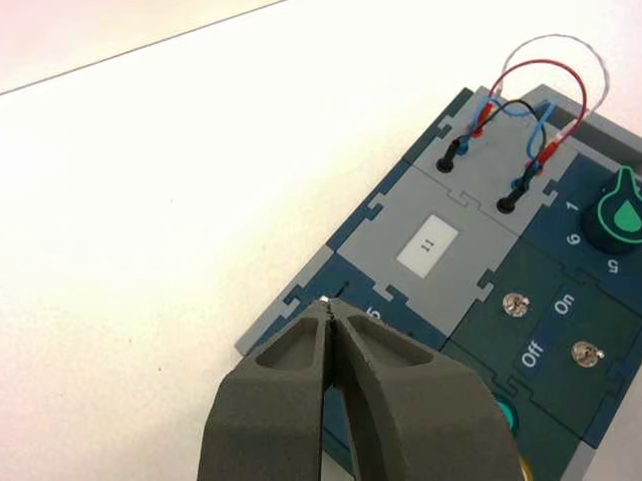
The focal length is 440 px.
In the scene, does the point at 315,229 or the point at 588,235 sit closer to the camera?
the point at 588,235

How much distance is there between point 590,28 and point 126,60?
574 millimetres

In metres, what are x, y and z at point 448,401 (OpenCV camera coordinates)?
(0.022, 0.027, 0.075)

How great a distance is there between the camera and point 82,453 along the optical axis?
1.139 feet

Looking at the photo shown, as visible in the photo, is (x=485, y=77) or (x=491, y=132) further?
(x=485, y=77)

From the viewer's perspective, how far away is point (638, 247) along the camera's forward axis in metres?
0.32

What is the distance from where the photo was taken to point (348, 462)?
0.27 metres

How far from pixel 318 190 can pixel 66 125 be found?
296mm

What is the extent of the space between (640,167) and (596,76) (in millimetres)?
206

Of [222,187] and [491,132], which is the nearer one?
[491,132]

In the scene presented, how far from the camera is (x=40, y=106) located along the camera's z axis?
0.48m

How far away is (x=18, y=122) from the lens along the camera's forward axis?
0.48 m

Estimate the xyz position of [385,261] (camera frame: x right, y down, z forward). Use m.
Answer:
(0.048, 0.015, 0.329)

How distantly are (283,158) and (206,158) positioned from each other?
0.273ft

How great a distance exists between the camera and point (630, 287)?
0.33 m

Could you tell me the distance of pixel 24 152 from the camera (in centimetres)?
46.0

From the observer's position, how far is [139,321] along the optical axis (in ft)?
1.28
